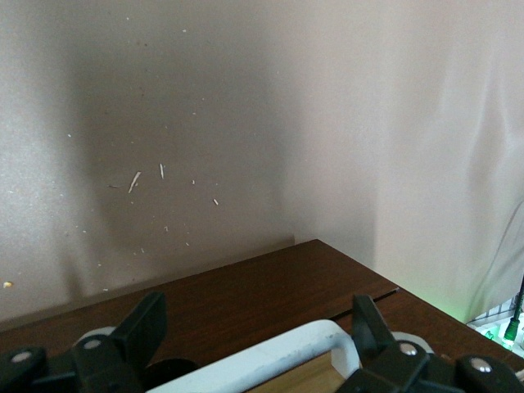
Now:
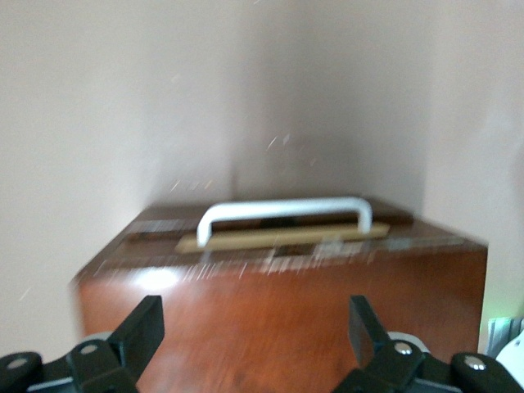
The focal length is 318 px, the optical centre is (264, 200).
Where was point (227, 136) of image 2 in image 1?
[29, 188]
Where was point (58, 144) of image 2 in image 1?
out of view
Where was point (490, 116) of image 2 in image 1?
[441, 105]
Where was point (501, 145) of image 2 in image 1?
[452, 141]
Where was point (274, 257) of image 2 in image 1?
out of view
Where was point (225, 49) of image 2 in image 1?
out of view
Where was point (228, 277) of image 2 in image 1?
out of view
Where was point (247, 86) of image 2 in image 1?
[55, 80]
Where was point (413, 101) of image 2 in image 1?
[355, 90]
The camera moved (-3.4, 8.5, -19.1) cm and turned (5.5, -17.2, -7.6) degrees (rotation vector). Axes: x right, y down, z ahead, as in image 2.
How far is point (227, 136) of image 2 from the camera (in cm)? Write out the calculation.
Same point in image 1: (29, 188)
Lens distortion: small
Corrected for the turn = (29, 188) rotated by (-5.5, 17.2, 7.6) degrees = (154, 198)
Parallax in x = 154 - 227 = -73 px
Pixels from centre = 154 - 264 = -110 px
Depth = (focal length * move right - pixels from centre * move ahead) / parallax = (318 * (-3.4) - (-110) * (-19.1)) / (-73) = (-1081.2 - 2101) / (-73) = -3182.2 / (-73) = 43.6 cm
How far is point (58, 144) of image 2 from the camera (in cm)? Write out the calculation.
Same point in image 1: out of view, so can't triangulate
Depth: about 40.6 cm
